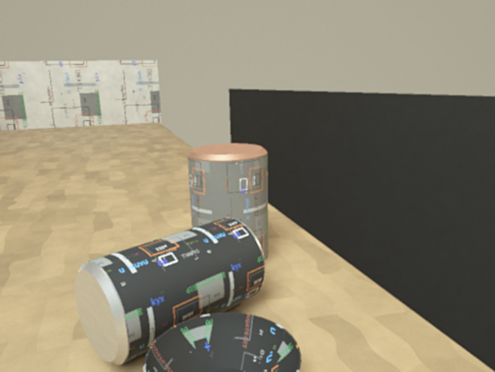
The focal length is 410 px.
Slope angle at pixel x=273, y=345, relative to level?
Approximately 55 degrees
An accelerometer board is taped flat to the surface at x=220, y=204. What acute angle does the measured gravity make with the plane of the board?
Approximately 0 degrees
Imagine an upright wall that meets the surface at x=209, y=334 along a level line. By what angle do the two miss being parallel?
Approximately 35 degrees
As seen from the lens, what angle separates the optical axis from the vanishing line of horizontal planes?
Approximately 14 degrees
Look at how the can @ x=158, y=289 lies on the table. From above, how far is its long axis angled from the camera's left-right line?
Approximately 44 degrees
